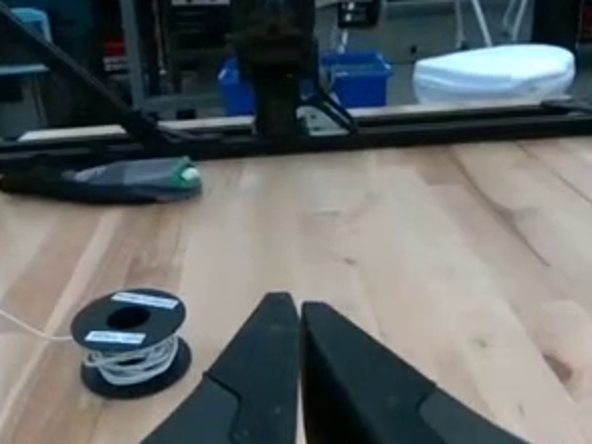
Along the viewing direction, how far away is point (247, 164)? A rough figure will do.

about 0.73 meters

Point (494, 13) is how far from the camera? A rough figure will do.

about 5.08 meters

What's the camera's distance to point (439, 202)? A rough figure will do.

about 0.60 meters

What is the depth value of point (352, 204)? A rough figure will do.

about 0.60 meters

how far apart point (352, 204) and point (439, 202)
A rough figure will do.

about 0.08 meters

How much farther into the scene does point (136, 77) lie than point (471, 360)? A rough figure will do.

about 2.19 meters

Find the depth of point (118, 49). A rough figure will do.

about 2.70 meters

